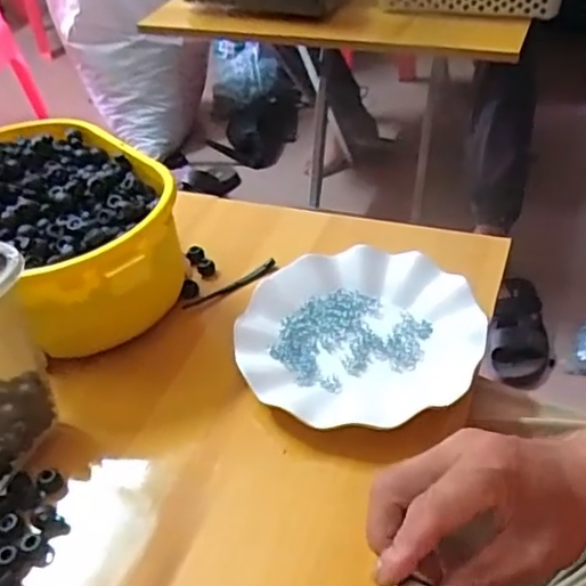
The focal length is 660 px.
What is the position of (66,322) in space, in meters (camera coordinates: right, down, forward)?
(-0.157, 0.023, 0.492)

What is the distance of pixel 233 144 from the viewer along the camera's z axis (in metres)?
1.772

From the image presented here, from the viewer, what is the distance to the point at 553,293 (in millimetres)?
1464

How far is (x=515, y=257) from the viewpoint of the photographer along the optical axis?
1457mm

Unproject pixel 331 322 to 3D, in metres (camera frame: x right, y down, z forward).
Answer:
(0.033, 0.025, 0.525)

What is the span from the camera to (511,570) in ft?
0.995

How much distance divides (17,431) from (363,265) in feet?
0.942

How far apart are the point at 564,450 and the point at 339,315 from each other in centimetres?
23.1

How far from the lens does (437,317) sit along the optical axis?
20.18 inches

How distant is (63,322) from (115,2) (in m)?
1.386

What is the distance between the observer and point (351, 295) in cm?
54.1

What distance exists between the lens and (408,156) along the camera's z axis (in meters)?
1.649

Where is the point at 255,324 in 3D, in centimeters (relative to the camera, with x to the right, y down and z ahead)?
(-2.6, 2.6, 52.1)

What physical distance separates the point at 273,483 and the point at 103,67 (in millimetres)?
1553

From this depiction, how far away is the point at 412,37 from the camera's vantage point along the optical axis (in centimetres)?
96.4

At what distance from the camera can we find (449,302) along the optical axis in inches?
20.23

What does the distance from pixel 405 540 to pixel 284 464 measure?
0.149m
